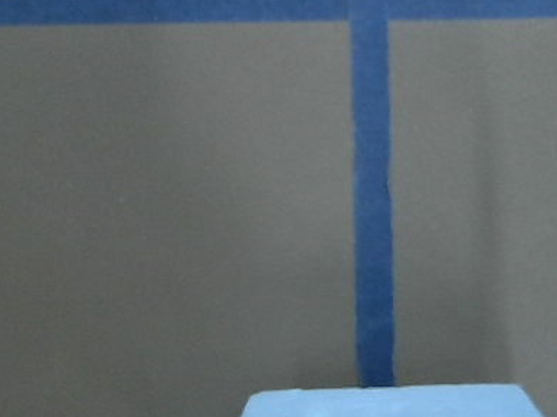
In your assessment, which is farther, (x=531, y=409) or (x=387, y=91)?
(x=387, y=91)

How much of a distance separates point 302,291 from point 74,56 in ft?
0.28

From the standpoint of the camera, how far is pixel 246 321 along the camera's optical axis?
17.2 centimetres

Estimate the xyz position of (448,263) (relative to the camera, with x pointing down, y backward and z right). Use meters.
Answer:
(0.014, -0.169, 0.043)

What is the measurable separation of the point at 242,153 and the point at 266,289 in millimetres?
35

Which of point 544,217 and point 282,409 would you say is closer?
point 282,409

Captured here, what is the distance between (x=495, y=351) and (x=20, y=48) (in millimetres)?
144

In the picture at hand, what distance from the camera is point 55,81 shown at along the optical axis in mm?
175

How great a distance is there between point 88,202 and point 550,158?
11.9 cm

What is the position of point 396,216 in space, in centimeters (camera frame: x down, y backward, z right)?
(0.2, -17.0, 3.0)

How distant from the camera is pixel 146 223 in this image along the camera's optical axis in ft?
0.57

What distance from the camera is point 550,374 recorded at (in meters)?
0.17

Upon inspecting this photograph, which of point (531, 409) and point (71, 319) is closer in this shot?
point (531, 409)

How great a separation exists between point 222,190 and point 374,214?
3.9 centimetres

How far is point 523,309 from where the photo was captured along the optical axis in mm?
168

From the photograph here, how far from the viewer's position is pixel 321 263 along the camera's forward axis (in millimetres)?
171

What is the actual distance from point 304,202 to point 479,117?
0.166 ft

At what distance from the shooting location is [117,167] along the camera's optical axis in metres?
0.17

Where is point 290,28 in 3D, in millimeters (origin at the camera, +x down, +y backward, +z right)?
(-47, -171, 3)

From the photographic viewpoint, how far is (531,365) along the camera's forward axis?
0.551ft

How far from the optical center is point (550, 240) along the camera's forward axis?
16.8cm
